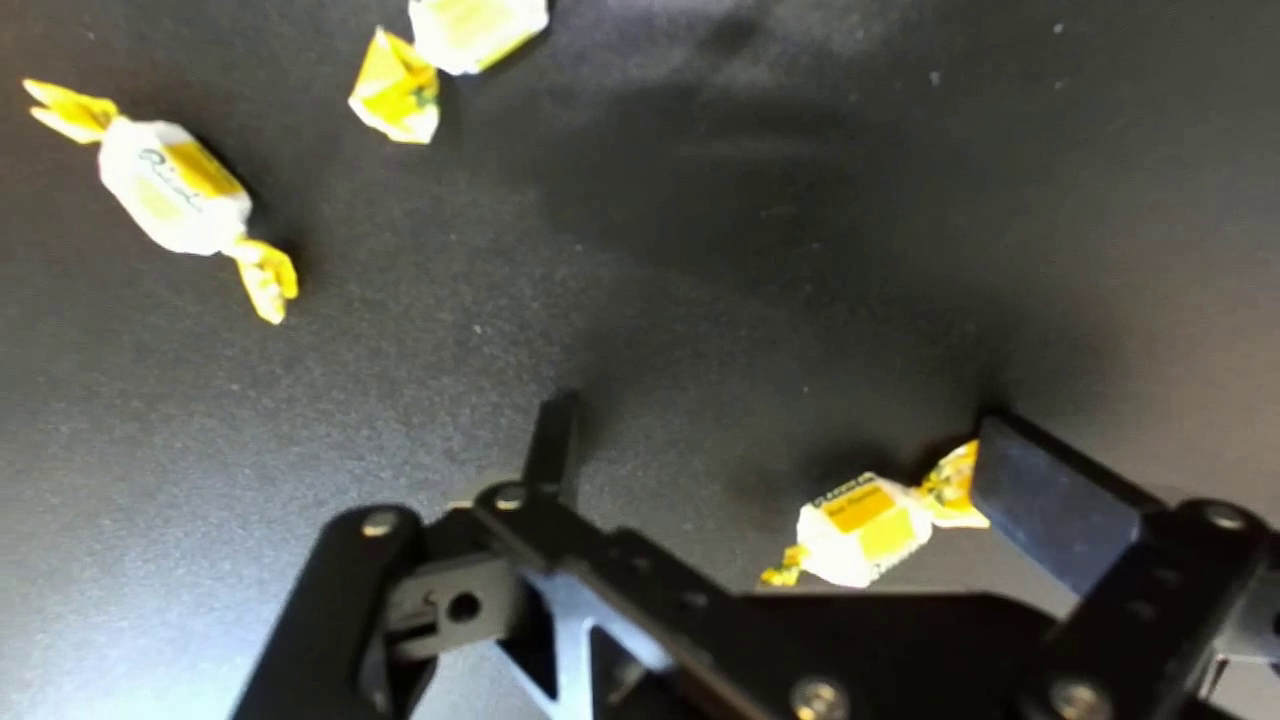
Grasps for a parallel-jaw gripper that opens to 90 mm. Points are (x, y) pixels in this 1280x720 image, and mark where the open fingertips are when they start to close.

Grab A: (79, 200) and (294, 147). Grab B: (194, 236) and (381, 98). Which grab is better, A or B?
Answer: A

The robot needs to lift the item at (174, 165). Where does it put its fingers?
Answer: [[139, 249], [257, 131]]

